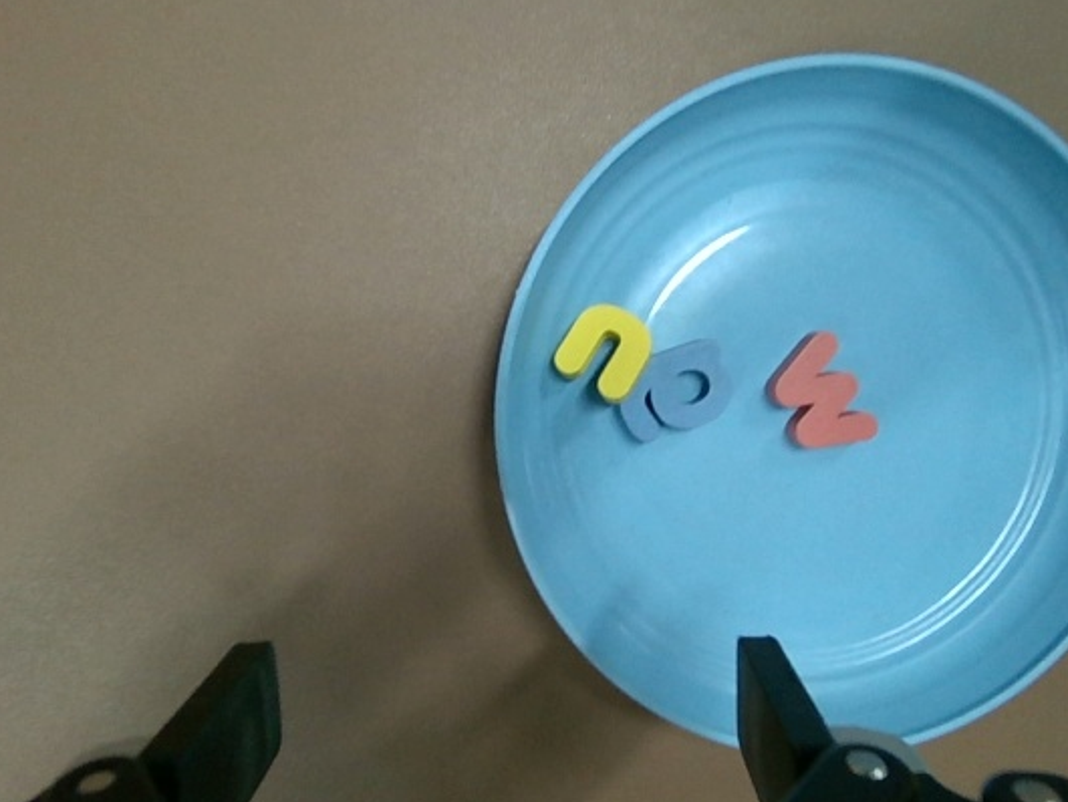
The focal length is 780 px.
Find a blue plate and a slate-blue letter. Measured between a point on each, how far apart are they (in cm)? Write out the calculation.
Blue plate: at (1040, 545), depth ≈ 23.9 cm
Slate-blue letter: at (678, 391), depth ≈ 22.8 cm
Difference across the image ≈ 12.4 cm
Depth difference = 23.9 - 22.8 = 1.1 cm
Total distance = sqrt(difference across the image^2 + depth difference^2) = sqrt(12.4^2 + 1.1^2) = 12.4 cm
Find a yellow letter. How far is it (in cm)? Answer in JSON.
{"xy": [615, 323], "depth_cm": 21.6}
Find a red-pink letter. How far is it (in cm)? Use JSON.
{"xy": [823, 395], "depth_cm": 22.9}
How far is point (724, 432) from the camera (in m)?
0.234
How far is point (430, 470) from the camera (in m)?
0.228
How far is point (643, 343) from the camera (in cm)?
21.7
